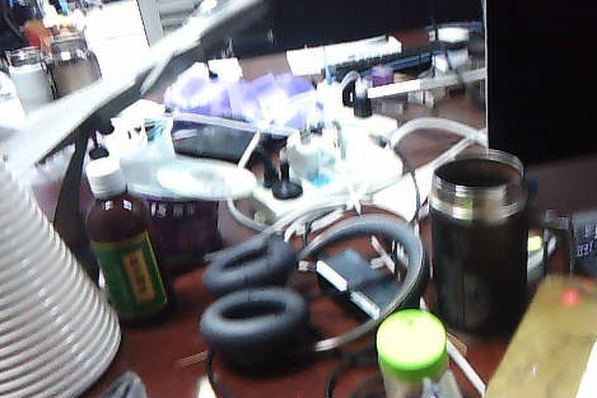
Keeping the steel-topped thermos mug visible while masking the white ribbed cone, from which side of the image should a card slide in: right or left?
=> left
If the aim is to nudge the white ribbed cone so it ends up further from the green-lidded jar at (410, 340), should the gripper contact the white ribbed cone on its left or right side from the camera's perspective?
=> right
Which has less clearance from the photo's bottom edge, the steel-topped thermos mug or the green-lidded jar?
=> the green-lidded jar
